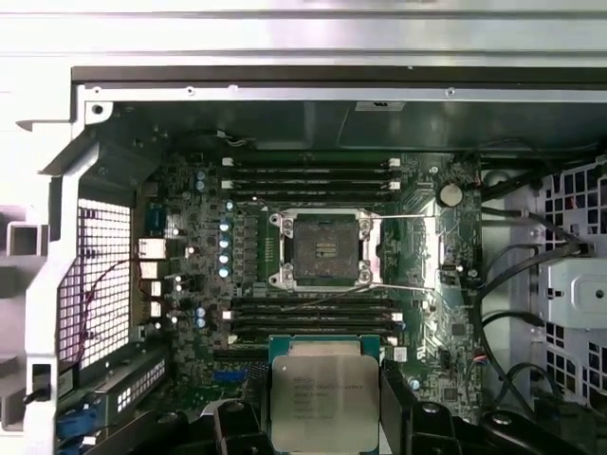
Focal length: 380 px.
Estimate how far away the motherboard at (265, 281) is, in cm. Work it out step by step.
Real size ≈ 29.4 cm
Endpoints: (142, 279), (474, 285)
Apparent size = √((474 − 142)² + (285 − 279)²) = 332 px
Depth = focal length × real size ÷ apparent size = 380 × 29.4 ÷ 332 = 33.7 cm
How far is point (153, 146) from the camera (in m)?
0.285
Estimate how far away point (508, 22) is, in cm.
36.8
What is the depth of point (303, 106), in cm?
23.7
